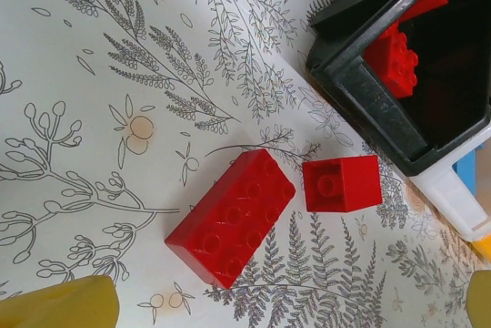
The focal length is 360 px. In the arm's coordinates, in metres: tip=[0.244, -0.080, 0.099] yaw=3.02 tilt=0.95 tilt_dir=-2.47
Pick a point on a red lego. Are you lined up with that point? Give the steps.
Red lego: at (218, 238)
Spot straight below the gripper: (153, 262)
Gap right in the picture ≈ 0.018 m
Gap up in the picture ≈ 0.010 m
Picture right, in the arm's axes = (cos(yaw), sin(yaw)) = (cos(3.02), sin(3.02)) = (-0.993, 0.121)
Picture up, in the arm's axes = (-sin(yaw), cos(yaw)) = (-0.121, -0.993)
Move = gap right × picture right + gap up × picture up = 0.018 × (-0.993, 0.121) + 0.010 × (-0.121, -0.993) = (-0.019, -0.008) m
Goal = tip + move = (0.244, -0.080) + (-0.019, -0.008) = (0.225, -0.088) m
Distance to move = √((-0.019)² + (-0.008)²) = 0.021 m
Lined up (within 0.02 m)? 0.021 ≥ 0.02, so no
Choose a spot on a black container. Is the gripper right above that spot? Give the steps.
Black container: at (442, 107)
Spot straight below the gripper: (153, 262)
Gap right in the picture ≈ 0.193 m
Gap up in the picture ≈ 0.097 m
Picture right, in the arm's axes = (cos(yaw), sin(yaw)) = (cos(3.02), sin(3.02)) = (-0.993, 0.121)
Picture up, in the arm's axes = (-sin(yaw), cos(yaw)) = (-0.121, -0.993)
Move = gap right × picture right + gap up × picture up = 0.193 × (-0.993, 0.121) + 0.097 × (-0.121, -0.993) = (-0.203, -0.073) m
Goal = tip + move = (0.244, -0.080) + (-0.203, -0.073) = (0.041, -0.153) m
Distance to move = √((-0.203)² + (-0.073)²) = 0.216 m
Lined up (within 0.02 m)? 0.216 ≥ 0.02, so no
